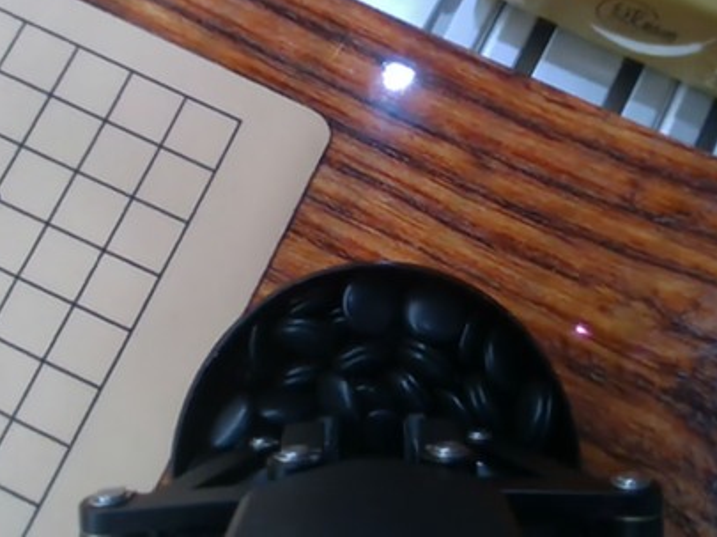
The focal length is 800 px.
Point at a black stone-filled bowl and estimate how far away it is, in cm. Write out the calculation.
Pixel: (377, 342)
Edge pixels: (200, 371), (547, 363)
Apparent span = √((547 - 200)² + (371 - 363)²) = 347 px
Actual span ≈ 11.1 cm
Distance from the camera = focal length × actual span / apparent span = 800 × 11.1 / 347 = 25.6 cm
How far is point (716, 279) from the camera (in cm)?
31.4
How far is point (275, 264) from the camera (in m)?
0.307
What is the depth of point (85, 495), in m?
0.287
